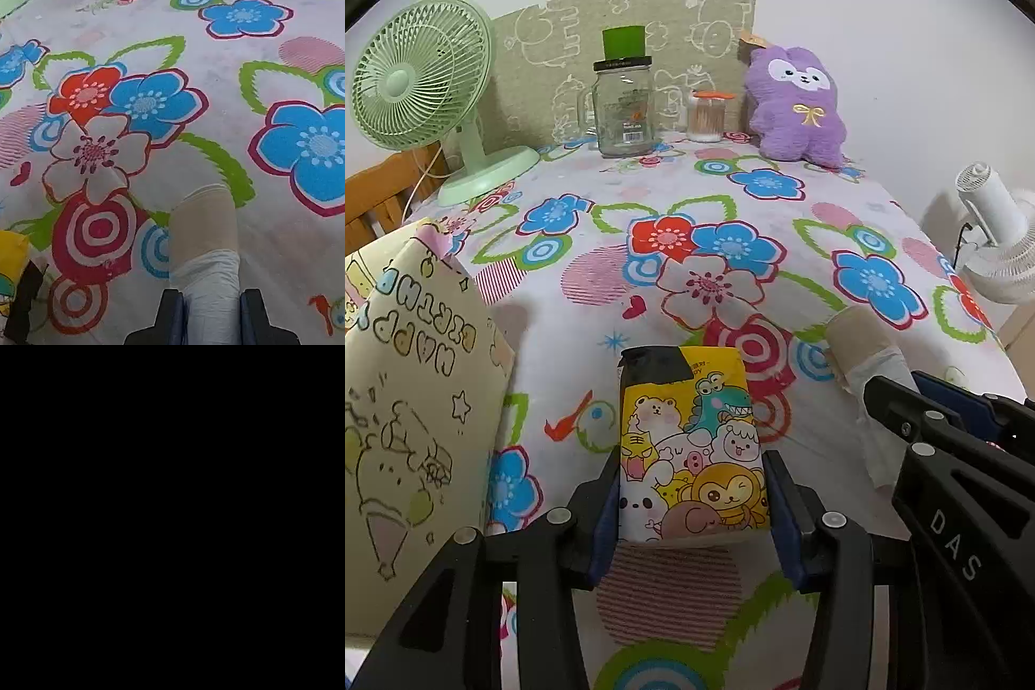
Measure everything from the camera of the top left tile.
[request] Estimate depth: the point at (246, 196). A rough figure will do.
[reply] 7in
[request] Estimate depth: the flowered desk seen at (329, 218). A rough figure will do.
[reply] 6in
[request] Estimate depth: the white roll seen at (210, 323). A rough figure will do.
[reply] 4in
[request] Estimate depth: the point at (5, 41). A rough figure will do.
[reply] 15in
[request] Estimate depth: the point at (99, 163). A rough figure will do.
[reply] 8in
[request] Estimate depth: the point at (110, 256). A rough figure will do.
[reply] 6in
